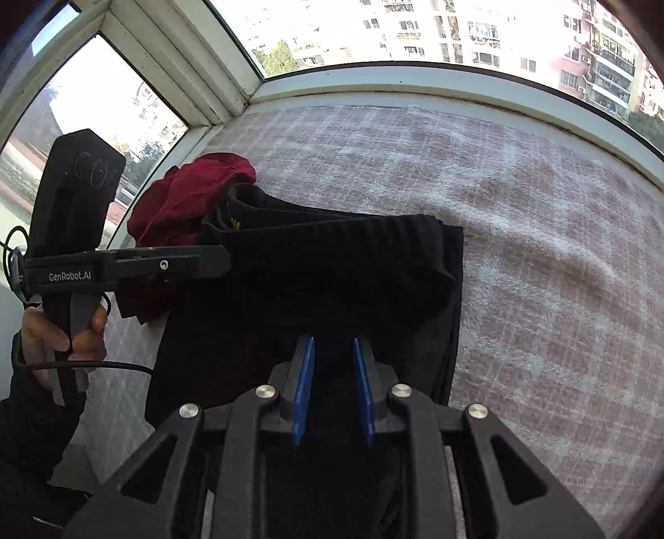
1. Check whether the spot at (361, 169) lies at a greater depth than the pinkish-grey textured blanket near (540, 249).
Yes.
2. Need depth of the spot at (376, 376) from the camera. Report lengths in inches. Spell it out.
Three inches.
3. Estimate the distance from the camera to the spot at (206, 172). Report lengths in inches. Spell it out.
Nine inches.
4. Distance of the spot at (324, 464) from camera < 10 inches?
Yes.
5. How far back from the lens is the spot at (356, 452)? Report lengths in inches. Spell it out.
Four inches.
